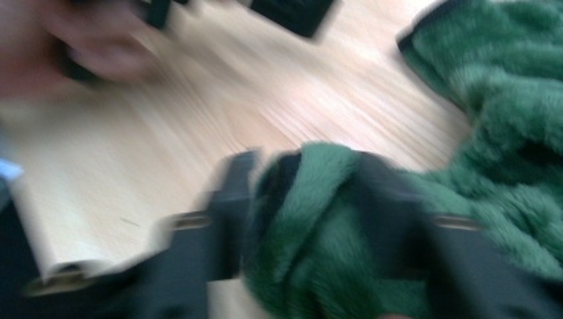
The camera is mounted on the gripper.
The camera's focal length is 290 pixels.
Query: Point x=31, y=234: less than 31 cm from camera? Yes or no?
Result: Yes
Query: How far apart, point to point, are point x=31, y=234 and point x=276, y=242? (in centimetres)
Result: 14.3 cm
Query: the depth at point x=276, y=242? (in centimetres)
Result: 9.5 cm
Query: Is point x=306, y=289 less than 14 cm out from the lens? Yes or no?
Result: Yes
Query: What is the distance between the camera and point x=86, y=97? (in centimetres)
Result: 20.2 cm
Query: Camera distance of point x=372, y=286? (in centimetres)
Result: 8.4 cm
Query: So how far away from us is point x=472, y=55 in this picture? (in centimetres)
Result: 15.8 cm
